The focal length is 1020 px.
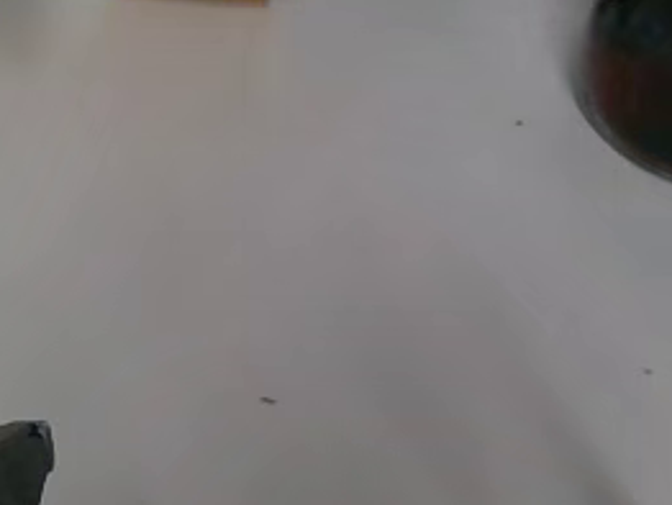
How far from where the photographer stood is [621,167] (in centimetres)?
21.9

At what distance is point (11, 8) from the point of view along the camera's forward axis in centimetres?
23.3

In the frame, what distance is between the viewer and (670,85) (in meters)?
0.20

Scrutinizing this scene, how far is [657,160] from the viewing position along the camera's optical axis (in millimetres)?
211

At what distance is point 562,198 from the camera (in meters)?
0.21

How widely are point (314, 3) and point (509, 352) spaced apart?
0.10 meters

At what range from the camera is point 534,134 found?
0.729 ft

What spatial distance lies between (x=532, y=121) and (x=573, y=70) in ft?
0.06

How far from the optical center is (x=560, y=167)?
217mm

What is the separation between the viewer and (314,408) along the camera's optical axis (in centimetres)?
17.8

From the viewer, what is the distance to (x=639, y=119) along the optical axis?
0.686 ft

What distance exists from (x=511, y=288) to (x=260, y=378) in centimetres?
5.2

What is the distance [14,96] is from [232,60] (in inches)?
1.88

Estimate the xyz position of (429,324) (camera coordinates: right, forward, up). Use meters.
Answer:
(0.017, 0.190, -0.014)

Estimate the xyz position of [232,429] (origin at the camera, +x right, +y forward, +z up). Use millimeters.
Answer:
(-18, 175, -31)

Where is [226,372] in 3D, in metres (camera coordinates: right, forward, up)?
(-0.020, 0.181, -0.022)
